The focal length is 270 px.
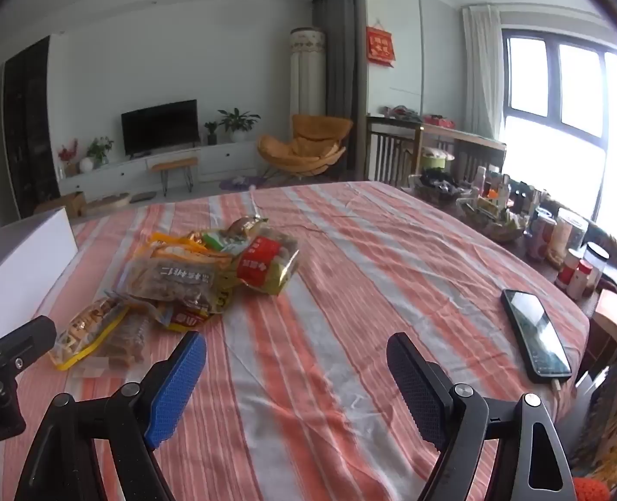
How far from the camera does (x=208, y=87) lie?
2379 mm

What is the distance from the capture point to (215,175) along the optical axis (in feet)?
8.74

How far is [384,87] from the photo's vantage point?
7.268ft

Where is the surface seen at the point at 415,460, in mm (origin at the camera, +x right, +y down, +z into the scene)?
(83, 153, 141)

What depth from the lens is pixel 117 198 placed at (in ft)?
7.27

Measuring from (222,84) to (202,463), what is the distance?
10.297ft

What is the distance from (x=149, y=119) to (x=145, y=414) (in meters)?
3.13

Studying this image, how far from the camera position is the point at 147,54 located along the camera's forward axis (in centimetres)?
193.5

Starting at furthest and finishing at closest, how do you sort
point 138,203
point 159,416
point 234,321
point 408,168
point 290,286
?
point 138,203 > point 408,168 > point 290,286 > point 234,321 > point 159,416

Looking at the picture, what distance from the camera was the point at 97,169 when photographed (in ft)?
7.12

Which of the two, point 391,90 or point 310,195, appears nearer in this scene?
point 310,195

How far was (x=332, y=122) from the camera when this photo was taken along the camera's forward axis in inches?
91.64

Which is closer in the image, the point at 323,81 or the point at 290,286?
the point at 290,286

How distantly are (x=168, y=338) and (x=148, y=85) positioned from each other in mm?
3093

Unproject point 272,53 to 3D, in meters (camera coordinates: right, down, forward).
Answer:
(-0.368, -2.241, 2.422)

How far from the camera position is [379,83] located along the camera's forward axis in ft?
7.15

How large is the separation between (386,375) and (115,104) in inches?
130.93

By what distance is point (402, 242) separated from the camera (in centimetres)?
44.5

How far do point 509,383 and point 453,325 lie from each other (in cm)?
10.0

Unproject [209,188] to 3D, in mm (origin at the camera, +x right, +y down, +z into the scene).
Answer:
(-982, -633, 2503)

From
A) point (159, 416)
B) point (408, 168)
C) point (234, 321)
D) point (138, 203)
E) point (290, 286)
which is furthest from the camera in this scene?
point (138, 203)

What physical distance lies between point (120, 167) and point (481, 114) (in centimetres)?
407.2
